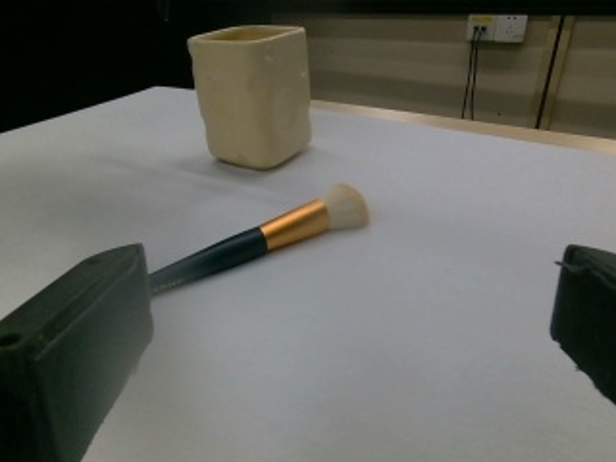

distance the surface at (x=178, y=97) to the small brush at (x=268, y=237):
439 millimeters.
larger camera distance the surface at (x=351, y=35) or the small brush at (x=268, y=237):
The surface at (x=351, y=35).
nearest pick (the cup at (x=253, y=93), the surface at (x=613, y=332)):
The surface at (x=613, y=332).
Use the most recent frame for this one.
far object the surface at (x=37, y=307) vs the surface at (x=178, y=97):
The surface at (x=178, y=97).
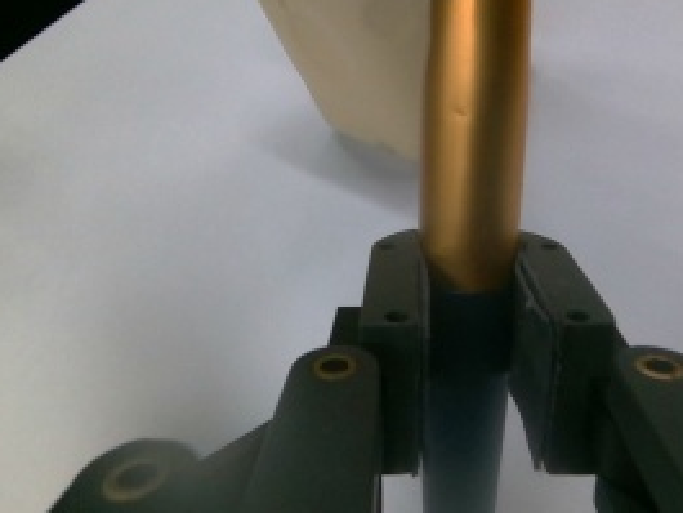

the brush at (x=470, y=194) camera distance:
75 millimeters.
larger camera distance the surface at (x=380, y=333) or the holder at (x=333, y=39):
The holder at (x=333, y=39).
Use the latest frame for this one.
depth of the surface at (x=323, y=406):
58 millimeters.
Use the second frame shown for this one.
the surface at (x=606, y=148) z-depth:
209 millimeters.
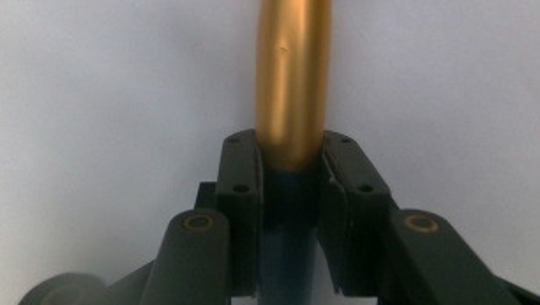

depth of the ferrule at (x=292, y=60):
74 millimeters.
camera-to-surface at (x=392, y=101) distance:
105 millimeters.
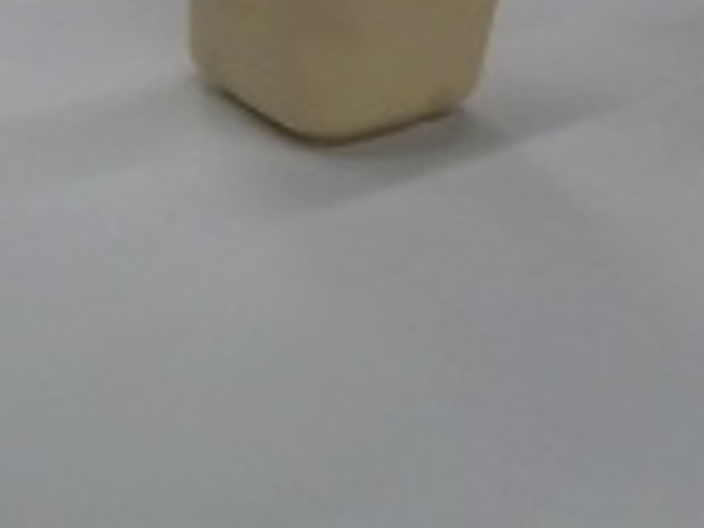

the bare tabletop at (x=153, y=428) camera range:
223 millimeters.
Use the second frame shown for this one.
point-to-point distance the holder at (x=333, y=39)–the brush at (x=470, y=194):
139 millimeters.
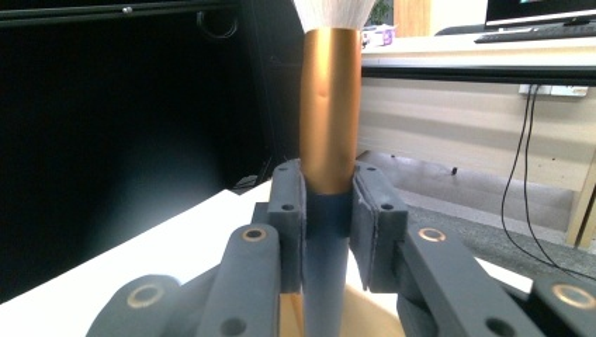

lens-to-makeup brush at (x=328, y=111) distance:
74 millimeters.
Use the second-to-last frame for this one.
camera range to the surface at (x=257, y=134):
346 millimeters.
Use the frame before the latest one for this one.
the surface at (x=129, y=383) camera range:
234 millimeters.
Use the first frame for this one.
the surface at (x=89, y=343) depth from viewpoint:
67 millimeters.
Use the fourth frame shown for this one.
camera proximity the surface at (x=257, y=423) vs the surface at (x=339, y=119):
The surface at (x=257, y=423).
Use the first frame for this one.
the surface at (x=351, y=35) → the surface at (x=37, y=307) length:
1669 millimeters.
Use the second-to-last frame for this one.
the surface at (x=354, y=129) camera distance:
343 millimeters.
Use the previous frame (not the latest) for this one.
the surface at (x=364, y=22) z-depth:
319 millimeters.
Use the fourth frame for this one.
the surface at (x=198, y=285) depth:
270 millimeters.
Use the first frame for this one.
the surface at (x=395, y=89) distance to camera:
1556 millimeters.
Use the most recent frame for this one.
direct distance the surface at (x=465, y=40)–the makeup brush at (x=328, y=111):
1476 millimeters.
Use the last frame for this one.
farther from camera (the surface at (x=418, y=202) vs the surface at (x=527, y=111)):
The surface at (x=418, y=202).
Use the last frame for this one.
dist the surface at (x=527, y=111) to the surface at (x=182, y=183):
1280 millimeters.
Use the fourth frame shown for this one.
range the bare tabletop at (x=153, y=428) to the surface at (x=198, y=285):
55 millimeters.
